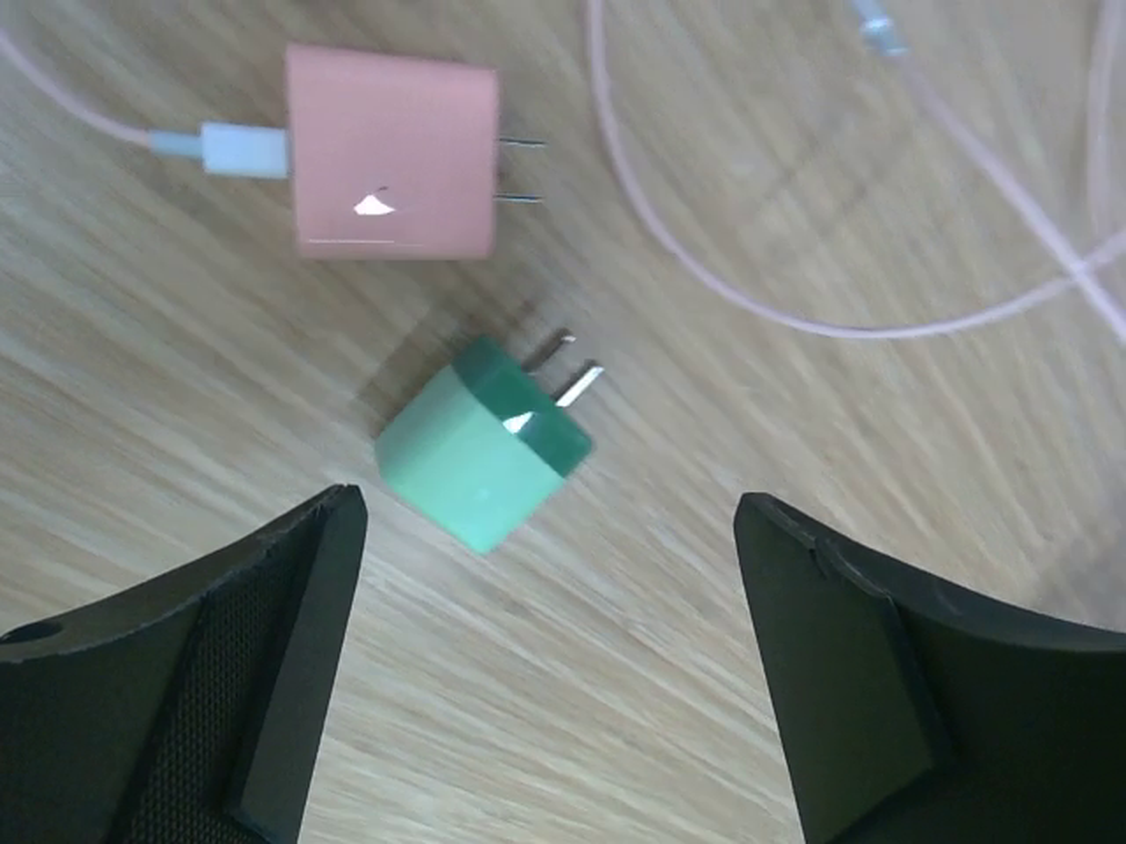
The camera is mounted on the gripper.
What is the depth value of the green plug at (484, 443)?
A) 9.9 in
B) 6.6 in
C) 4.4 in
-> B) 6.6 in
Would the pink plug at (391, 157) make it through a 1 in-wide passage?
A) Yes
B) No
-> B) No
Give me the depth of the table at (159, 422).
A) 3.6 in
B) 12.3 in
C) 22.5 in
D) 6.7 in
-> D) 6.7 in
